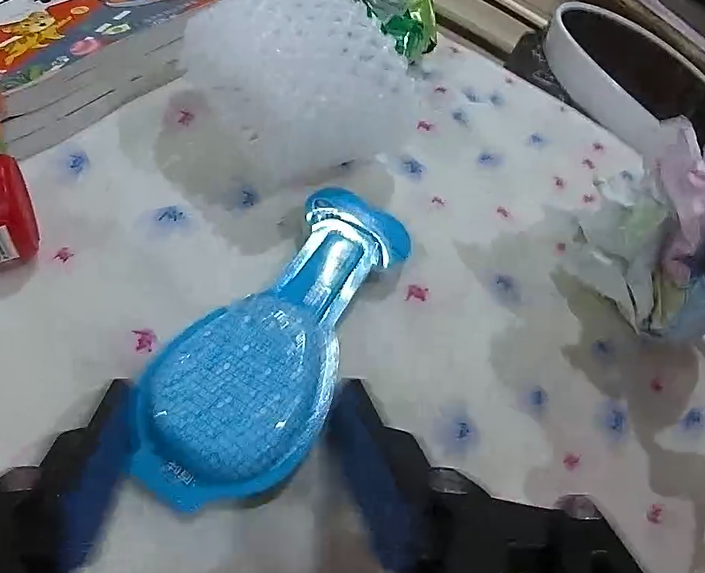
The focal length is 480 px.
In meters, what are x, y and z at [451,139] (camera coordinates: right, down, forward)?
(0.046, -0.064, 0.204)

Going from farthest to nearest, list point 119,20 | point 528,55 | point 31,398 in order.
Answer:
point 528,55 > point 119,20 > point 31,398

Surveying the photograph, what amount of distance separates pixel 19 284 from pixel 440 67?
0.726 ft

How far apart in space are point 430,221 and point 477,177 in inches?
1.56

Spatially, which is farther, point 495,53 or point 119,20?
point 495,53

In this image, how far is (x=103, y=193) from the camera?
0.144 meters

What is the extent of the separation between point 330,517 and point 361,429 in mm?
29

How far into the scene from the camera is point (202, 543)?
0.098 metres

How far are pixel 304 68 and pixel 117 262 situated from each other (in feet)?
0.271

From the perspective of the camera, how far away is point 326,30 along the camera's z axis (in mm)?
136

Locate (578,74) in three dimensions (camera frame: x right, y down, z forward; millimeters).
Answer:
(145, -122, 248)

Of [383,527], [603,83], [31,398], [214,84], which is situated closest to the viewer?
[383,527]

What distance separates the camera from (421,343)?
0.144 m

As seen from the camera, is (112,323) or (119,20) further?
(119,20)

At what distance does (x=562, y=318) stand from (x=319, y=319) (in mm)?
94

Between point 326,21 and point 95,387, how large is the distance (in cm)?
13.0

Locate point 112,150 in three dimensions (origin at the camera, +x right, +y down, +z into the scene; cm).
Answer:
(-8.7, -5.1, 15.5)

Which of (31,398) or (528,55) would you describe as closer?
(31,398)

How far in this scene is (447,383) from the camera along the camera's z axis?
0.139 meters

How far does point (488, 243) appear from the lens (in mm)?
174

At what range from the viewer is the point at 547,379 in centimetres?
14.8

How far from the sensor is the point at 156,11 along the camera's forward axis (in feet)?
0.555

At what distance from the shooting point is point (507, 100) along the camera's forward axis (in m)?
0.233
